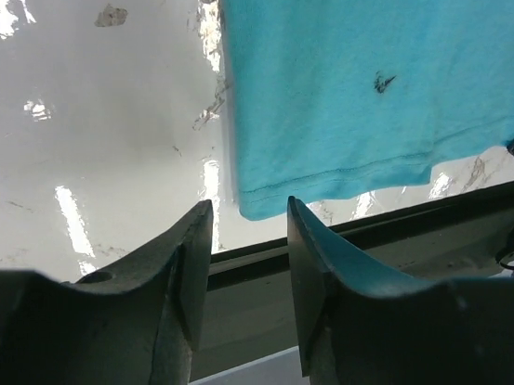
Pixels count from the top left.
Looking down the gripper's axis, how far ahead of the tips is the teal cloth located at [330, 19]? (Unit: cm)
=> 6.1
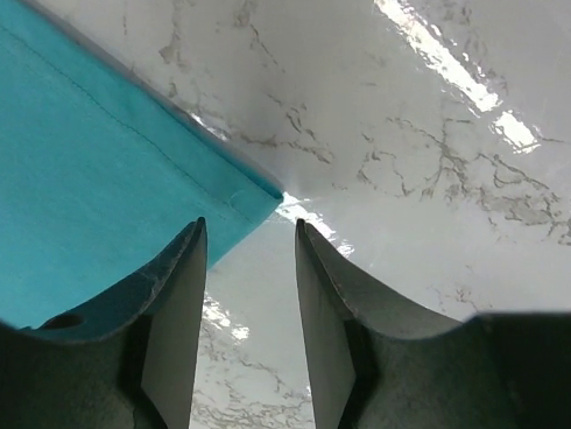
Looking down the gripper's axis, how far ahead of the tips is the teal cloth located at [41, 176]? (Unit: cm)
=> 3.1
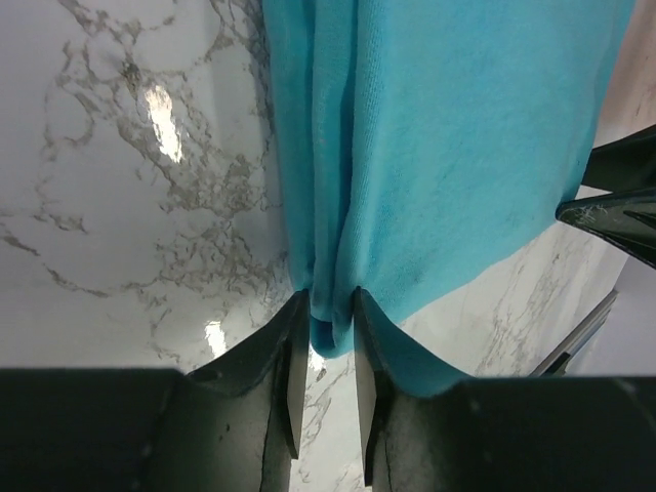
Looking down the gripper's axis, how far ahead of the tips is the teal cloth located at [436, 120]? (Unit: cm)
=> 4.5
